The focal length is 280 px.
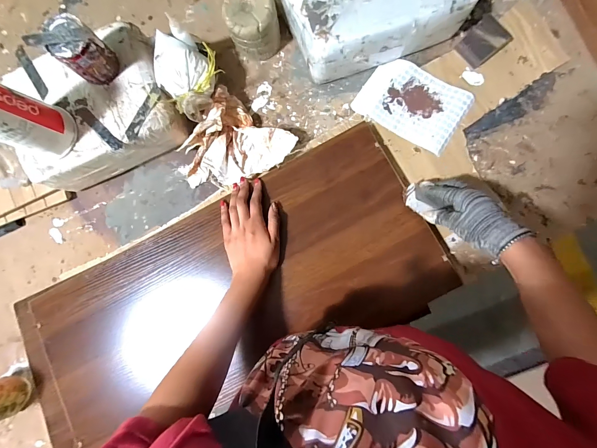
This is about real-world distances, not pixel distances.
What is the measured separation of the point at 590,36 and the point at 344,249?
579 mm

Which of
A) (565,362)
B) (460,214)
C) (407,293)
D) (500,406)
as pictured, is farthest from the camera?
(407,293)

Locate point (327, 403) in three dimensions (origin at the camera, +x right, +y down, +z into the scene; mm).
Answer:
(22, 132, 208)

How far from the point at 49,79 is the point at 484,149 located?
76.6 cm

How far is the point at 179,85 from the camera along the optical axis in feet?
1.555

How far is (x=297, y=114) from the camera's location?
551 millimetres

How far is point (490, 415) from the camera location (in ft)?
0.590

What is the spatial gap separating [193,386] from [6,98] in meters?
0.441

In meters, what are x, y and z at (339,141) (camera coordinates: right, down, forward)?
(0.073, -0.148, 0.512)

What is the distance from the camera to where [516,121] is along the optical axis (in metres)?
0.521

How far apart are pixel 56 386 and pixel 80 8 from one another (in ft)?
2.431

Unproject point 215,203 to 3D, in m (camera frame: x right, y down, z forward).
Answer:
(-0.153, -0.037, 0.524)

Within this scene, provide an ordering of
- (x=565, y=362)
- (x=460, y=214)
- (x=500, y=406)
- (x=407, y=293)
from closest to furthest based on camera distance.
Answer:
1. (x=500, y=406)
2. (x=565, y=362)
3. (x=460, y=214)
4. (x=407, y=293)

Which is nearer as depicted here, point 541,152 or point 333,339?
point 333,339

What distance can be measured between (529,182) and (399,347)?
45.5 cm

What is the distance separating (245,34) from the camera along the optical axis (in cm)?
48.7

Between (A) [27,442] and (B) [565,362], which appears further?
(A) [27,442]

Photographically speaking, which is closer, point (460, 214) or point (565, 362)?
point (565, 362)

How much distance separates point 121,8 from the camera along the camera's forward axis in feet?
1.900

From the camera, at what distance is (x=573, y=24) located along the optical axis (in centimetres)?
52.0

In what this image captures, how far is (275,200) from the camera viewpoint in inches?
19.91

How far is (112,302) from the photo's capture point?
51.9 centimetres

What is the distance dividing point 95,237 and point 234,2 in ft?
1.660
